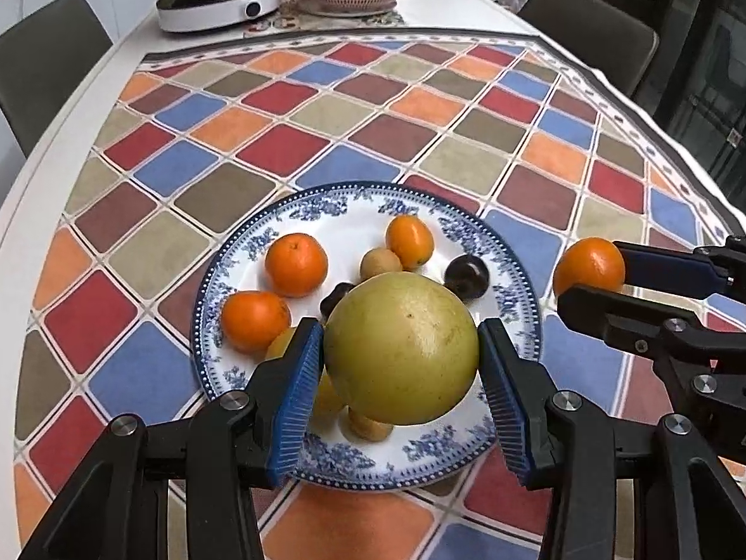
To place a cup beside the small orange seen at [296, 259] on the side away from the larger orange seen at [592, 262], should it go left or right of the small orange seen at [296, 259] in the image?
(1) left
(2) right
1
Flicking between left and right images of a stereo camera here, which would appear to jump less: the larger orange seen at [592, 262] or the big green fruit seen at [398, 339]?
(1) the larger orange
(2) the big green fruit
1
Viewed in portrait after an anticlockwise quarter-turn, does the larger orange seen at [592, 262] lie toward the top or bottom?
(1) top
(2) bottom
1
